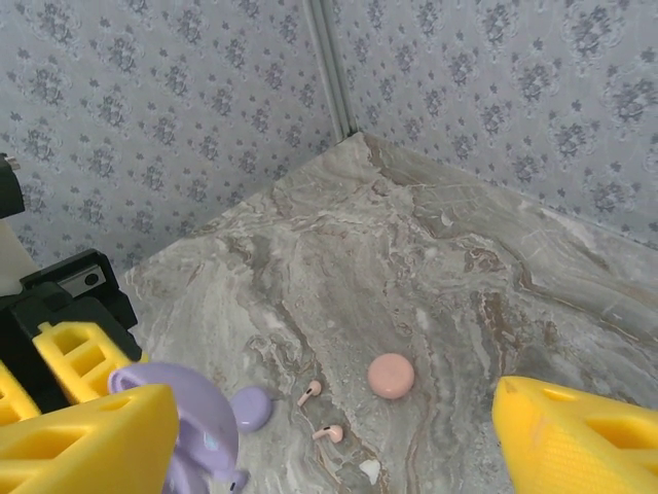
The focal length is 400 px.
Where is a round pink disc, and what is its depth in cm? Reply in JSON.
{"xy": [391, 376], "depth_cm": 42.2}
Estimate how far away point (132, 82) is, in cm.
63.6
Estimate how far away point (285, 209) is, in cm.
71.9
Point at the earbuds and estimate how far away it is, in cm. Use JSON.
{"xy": [309, 391], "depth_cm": 44.3}
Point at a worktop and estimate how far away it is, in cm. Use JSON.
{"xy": [442, 258], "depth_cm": 54.7}
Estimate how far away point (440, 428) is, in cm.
39.0
